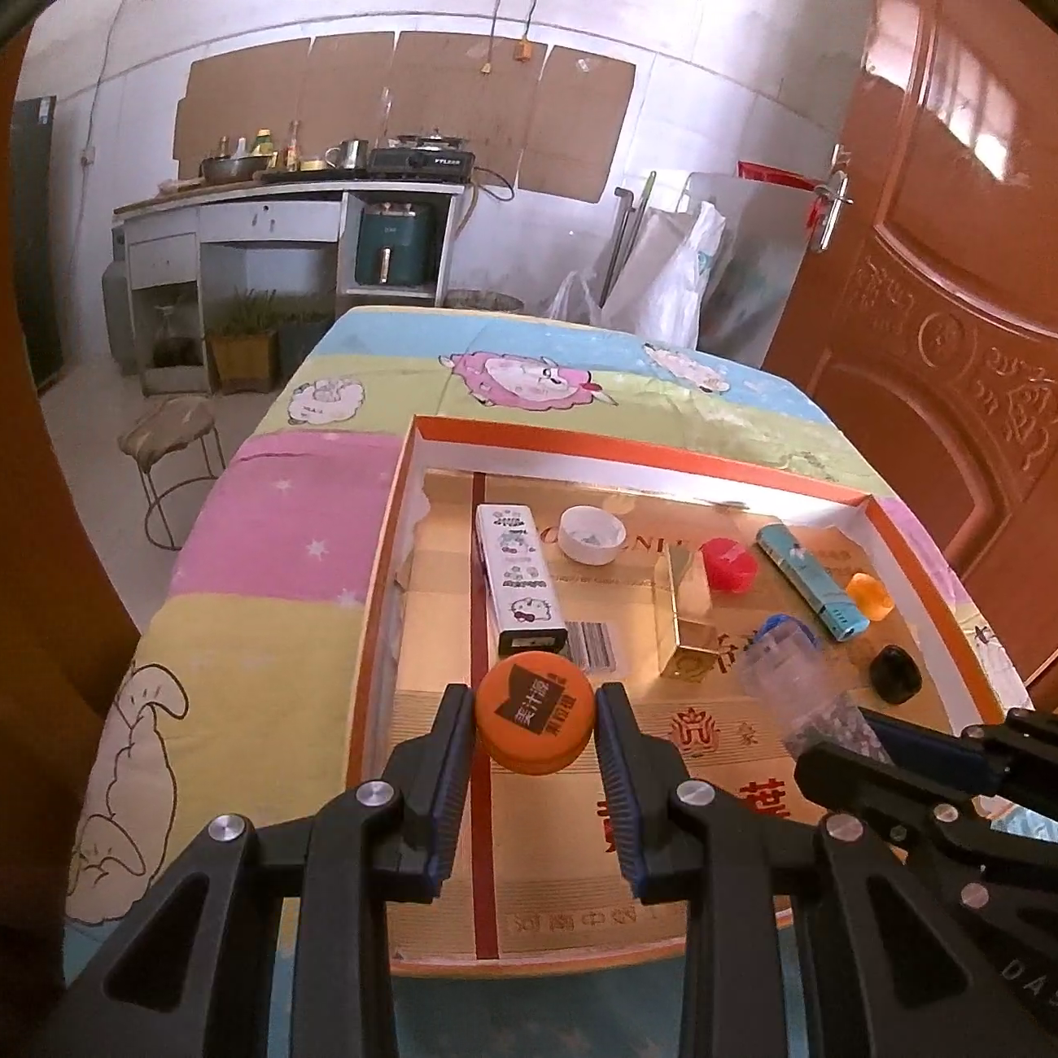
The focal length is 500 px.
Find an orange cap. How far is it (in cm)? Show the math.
Pixel: (536, 713)
Edge pixels: (535, 650), (535, 776)
Apparent size = 776 − 650 = 126 px
Real size ≈ 3.1 cm
Distance from the camera = focal length × real size ÷ apparent size = 500 × 3.1 ÷ 126 = 12.3 cm
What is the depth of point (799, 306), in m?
0.82
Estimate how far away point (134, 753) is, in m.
0.12
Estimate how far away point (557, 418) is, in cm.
33.0
